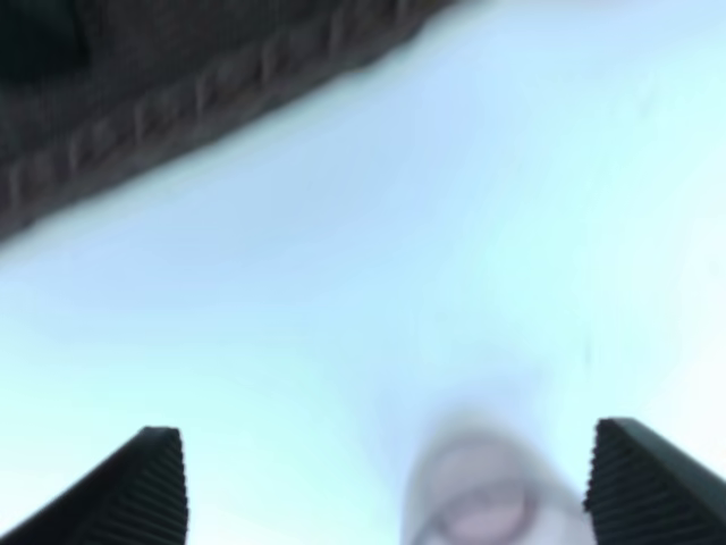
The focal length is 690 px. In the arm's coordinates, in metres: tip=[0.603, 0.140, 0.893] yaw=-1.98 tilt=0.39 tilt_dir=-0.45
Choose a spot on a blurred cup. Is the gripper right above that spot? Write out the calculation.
Blurred cup: pixel (478, 511)
Where the gripper would land: (369, 345)
Offset right in the picture: about 0.045 m
Offset up in the picture: about -0.068 m
Picture right, in the arm's axes = (cos(yaw), sin(yaw)) = (cos(-1.98), sin(-1.98)) = (-0.398, -0.917)
Picture up, in the arm's axes = (-sin(yaw), cos(yaw)) = (0.917, -0.398)
Move = offset right * picture right + offset up * picture up = 0.045 * (-0.398, -0.917) + (-0.068) * (0.917, -0.398) = (-0.080, -0.014) m
Target = tip + move = (0.603, 0.140) + (-0.080, -0.014) = (0.523, 0.126) m
Distance to move = sqrt((-0.080)^2 + (-0.014)^2) = 0.081 m
Lined up (within 0.02 m)? 0.081 >= 0.02, so no
